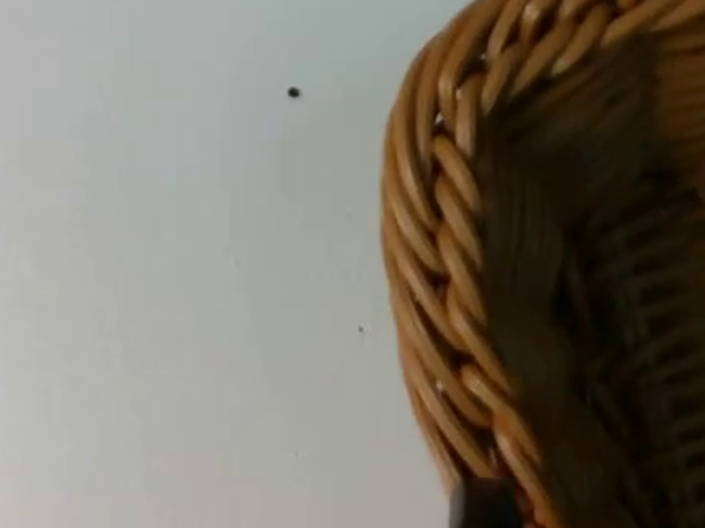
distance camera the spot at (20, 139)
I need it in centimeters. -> I'd say 21.8 cm.
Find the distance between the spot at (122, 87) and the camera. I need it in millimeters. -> About 219 mm.
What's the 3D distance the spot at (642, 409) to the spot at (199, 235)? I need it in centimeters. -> ~9.9 cm
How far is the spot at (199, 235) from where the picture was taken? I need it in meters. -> It's roughly 0.216 m from the lens.
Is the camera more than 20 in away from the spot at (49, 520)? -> no
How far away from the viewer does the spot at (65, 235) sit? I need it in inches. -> Maybe 8.5 in.
